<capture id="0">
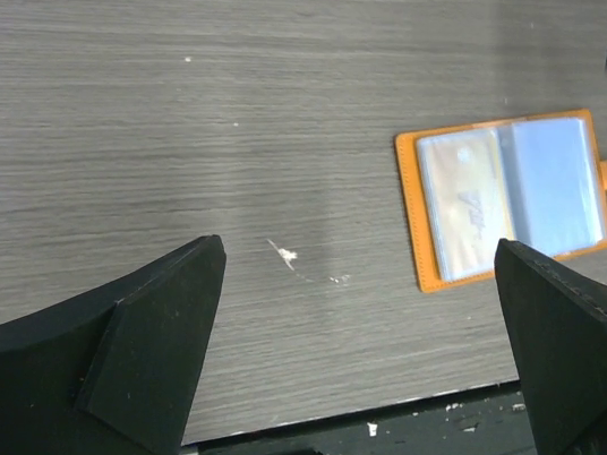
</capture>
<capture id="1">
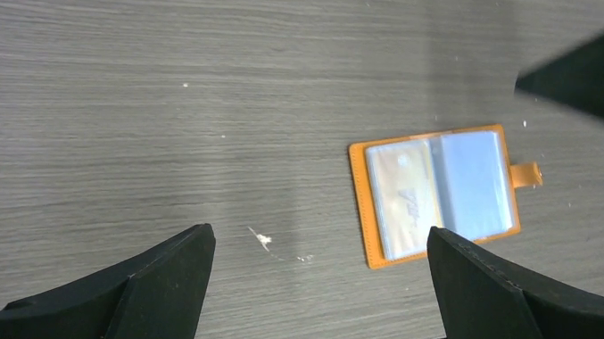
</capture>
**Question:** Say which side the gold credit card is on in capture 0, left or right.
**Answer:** right

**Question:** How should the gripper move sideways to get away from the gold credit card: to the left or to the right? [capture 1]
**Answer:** left

